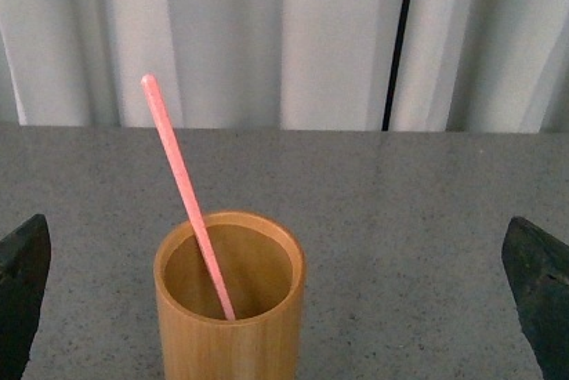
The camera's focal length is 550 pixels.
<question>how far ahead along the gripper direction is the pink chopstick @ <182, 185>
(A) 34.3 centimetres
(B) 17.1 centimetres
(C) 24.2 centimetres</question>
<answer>B</answer>
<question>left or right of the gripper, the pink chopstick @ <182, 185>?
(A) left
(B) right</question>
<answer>A</answer>
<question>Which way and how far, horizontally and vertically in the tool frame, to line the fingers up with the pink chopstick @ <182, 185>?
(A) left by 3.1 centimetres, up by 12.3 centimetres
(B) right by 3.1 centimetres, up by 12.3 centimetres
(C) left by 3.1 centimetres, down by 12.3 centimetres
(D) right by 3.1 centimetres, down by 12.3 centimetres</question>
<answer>C</answer>
